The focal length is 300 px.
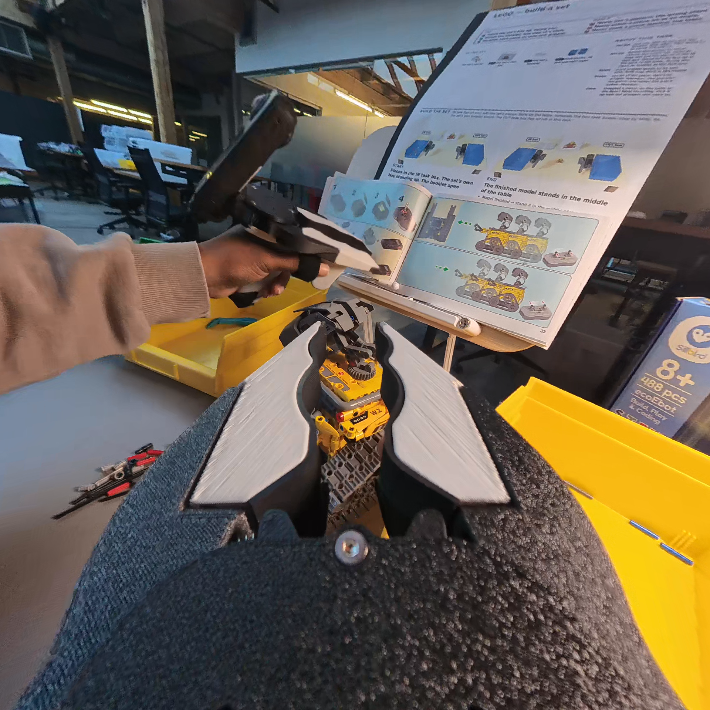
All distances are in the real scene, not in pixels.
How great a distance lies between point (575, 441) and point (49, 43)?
28.004 feet

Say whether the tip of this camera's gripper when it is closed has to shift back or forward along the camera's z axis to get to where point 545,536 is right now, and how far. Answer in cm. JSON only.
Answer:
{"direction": "back", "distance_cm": 9.6}

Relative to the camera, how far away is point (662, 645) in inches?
8.89

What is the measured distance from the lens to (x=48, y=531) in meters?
0.24

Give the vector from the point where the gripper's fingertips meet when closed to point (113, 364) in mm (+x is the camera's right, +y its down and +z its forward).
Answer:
(-352, 28, 282)

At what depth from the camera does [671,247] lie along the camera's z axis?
3.585 feet

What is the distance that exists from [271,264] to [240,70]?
6.51 m

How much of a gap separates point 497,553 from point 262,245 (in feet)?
1.01

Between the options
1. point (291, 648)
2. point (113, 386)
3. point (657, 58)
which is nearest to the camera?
point (291, 648)

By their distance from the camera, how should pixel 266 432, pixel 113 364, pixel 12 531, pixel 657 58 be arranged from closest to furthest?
pixel 266 432 < pixel 12 531 < pixel 657 58 < pixel 113 364

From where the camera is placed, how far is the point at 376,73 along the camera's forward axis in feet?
12.77

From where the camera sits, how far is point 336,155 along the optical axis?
14.073 feet

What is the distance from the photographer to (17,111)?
4.66 m

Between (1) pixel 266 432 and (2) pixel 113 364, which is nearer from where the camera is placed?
(1) pixel 266 432

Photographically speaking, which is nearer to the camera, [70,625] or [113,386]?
[70,625]

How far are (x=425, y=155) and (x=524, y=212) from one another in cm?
15.4

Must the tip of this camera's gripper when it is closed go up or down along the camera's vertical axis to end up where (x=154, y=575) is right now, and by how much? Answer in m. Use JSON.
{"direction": "down", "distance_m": 0.052}

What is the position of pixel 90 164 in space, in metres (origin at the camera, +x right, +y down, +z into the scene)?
(-3.126, -2.245, 3.514)

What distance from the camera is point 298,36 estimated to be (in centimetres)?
397.7

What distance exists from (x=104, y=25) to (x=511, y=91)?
7789mm

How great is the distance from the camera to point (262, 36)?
169.89 inches

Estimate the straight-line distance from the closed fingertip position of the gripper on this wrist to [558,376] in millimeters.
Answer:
2404

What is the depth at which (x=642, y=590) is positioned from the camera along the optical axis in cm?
26.0

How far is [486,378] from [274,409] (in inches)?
82.86

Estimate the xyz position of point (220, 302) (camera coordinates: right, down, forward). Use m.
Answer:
(-0.266, -0.104, 0.590)

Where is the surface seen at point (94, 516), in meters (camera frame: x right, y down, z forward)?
(-0.221, 0.137, 0.252)

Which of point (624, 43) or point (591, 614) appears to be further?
point (624, 43)
